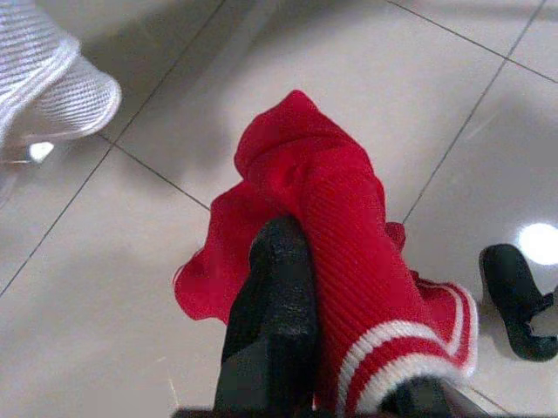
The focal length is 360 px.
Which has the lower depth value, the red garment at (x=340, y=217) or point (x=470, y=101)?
The red garment at (x=340, y=217).

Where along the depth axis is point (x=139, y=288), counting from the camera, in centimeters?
Approx. 68.8cm.

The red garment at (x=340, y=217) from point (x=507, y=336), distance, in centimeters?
Approx. 66.0cm.

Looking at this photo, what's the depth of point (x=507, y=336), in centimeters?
Approx. 58.0cm.

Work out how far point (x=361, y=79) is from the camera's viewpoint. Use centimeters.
Approx. 70.6cm.

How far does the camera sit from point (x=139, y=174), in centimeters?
Approx. 73.2cm.

